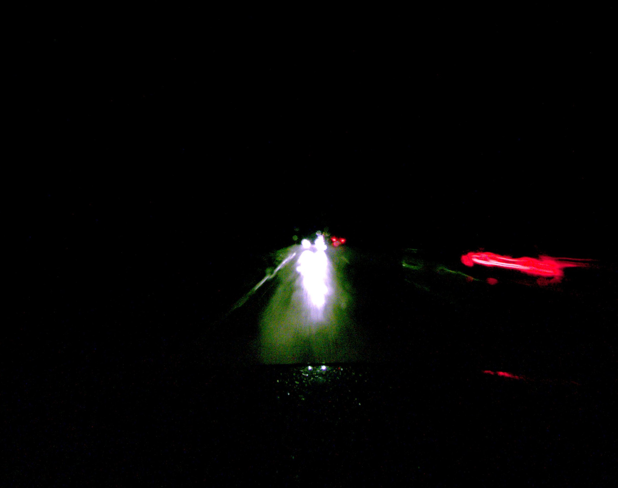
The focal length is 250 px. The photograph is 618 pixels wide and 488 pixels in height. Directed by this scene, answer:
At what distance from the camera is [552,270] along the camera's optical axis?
10.6ft

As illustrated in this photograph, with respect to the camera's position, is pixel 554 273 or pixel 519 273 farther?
pixel 519 273

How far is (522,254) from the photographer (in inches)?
149

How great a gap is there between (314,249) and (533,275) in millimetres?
25175

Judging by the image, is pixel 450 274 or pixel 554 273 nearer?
pixel 554 273

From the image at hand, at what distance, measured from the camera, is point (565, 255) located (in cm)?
304

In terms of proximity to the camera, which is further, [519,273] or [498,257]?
[498,257]

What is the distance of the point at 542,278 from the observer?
3277 mm

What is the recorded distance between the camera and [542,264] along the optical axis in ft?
10.7

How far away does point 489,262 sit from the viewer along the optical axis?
444cm

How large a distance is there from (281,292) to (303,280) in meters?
2.03

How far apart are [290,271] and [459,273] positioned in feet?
26.2

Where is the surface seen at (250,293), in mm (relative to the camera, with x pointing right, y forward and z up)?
(-1636, 6870, -1362)

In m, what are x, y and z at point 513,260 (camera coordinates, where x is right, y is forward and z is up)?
(3.19, 3.85, -0.25)

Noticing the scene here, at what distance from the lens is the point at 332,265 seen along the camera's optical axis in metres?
13.9

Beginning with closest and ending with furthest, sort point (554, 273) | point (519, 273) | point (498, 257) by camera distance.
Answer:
point (554, 273), point (519, 273), point (498, 257)

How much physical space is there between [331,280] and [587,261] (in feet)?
22.8

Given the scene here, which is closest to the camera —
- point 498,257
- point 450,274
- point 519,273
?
point 519,273

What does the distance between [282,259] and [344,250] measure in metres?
12.0

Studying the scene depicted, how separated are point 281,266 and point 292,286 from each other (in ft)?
16.5

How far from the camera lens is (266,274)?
9.98 meters

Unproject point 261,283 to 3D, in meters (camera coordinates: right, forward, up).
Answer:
(-1.61, 8.27, -1.33)

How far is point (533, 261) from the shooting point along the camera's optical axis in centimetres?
344
